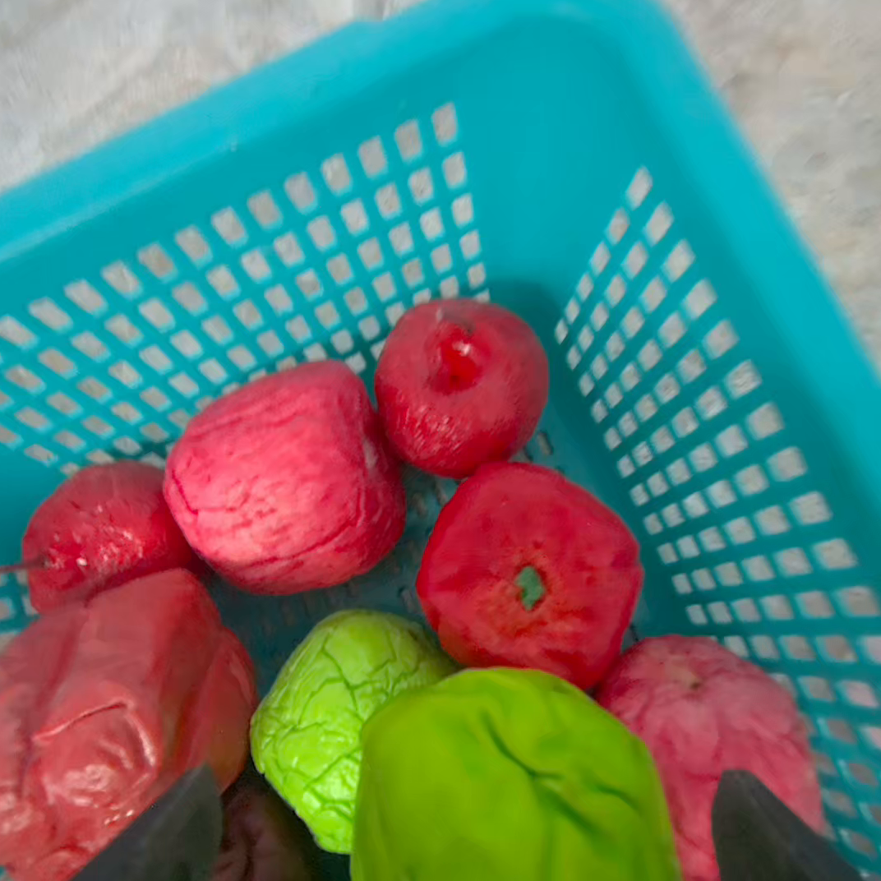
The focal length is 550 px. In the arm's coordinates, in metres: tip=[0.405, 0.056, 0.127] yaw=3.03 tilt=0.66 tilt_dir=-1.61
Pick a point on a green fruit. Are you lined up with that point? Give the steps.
Green fruit: pixel (516, 859)
Going straight down, the gripper lands at: (484, 802)
Offset right in the picture ≈ 0.005 m
Offset up in the picture ≈ -0.008 m
Picture right, in the arm's axes = (cos(yaw), sin(yaw)) = (cos(3.03), sin(3.03)) = (-0.994, 0.111)
Picture up, in the arm's axes = (-sin(yaw), cos(yaw)) = (-0.111, -0.994)
Move = offset right × picture right + offset up × picture up = 0.005 × (-0.994, 0.111) + (-0.008) × (-0.111, -0.994) = (-0.004, 0.009) m
Goal = tip + move = (0.405, 0.056) + (-0.004, 0.009) = (0.401, 0.065) m
Distance to move = √((-0.004)² + 0.009²) = 0.010 m
Lined up (within 0.02 m)? 0.010 < 0.02, so yes
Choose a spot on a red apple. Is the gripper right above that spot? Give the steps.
Red apple: pixel (286, 489)
Going straight down, the gripper lands at: (484, 802)
Offset right in the picture ≈ -0.061 m
Offset up in the picture ≈ 0.061 m
Picture right, in the arm's axes = (cos(yaw), sin(yaw)) = (cos(3.03), sin(3.03)) = (-0.994, 0.111)
Picture up, in the arm's axes = (-sin(yaw), cos(yaw)) = (-0.111, -0.994)
Move = offset right × picture right + offset up × picture up = -0.061 × (-0.994, 0.111) + 0.061 × (-0.111, -0.994) = (0.054, -0.067) m
Goal = tip + move = (0.405, 0.056) + (0.054, -0.067) = (0.459, -0.011) m
Distance to move = √(0.054² + (-0.067)²) = 0.086 m
Lined up (within 0.02 m)? 0.086 ≥ 0.02, so no
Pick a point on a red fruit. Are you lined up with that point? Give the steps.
Red fruit: pixel (461, 366)
Going straight down, the gripper lands at: (484, 802)
Offset right in the picture ≈ -0.012 m
Offset up in the picture ≈ 0.100 m
Picture right, in the arm's axes = (cos(yaw), sin(yaw)) = (cos(3.03), sin(3.03)) = (-0.994, 0.111)
Picture up, in the arm's axes = (-sin(yaw), cos(yaw)) = (-0.111, -0.994)
Move = offset right × picture right + offset up × picture up = -0.012 × (-0.994, 0.111) + 0.100 × (-0.111, -0.994) = (0.001, -0.101) m
Goal = tip + move = (0.405, 0.056) + (0.001, -0.101) = (0.406, -0.045) m
Distance to move = √(0.001² + (-0.101)²) = 0.101 m
Lined up (within 0.02 m)? 0.101 ≥ 0.02, so no
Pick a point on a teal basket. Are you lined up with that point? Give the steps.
Teal basket: pixel (494, 146)
Going straight down, the gripper lands at: (484, 802)
Offset right in the picture ≈ -0.001 m
Offset up in the picture ≈ 0.149 m
Picture right, in the arm's axes = (cos(yaw), sin(yaw)) = (cos(3.03), sin(3.03)) = (-0.994, 0.111)
Picture up, in the arm's axes = (-sin(yaw), cos(yaw)) = (-0.111, -0.994)
Move = offset right × picture right + offset up × picture up = -0.001 × (-0.994, 0.111) + 0.149 × (-0.111, -0.994) = (-0.016, -0.148) m
Goal = tip + move = (0.405, 0.056) + (-0.016, -0.148) = (0.389, -0.092) m
Distance to move = √((-0.016)² + (-0.148)²) = 0.149 m
Lined up (within 0.02 m)? 0.149 ≥ 0.02, so no
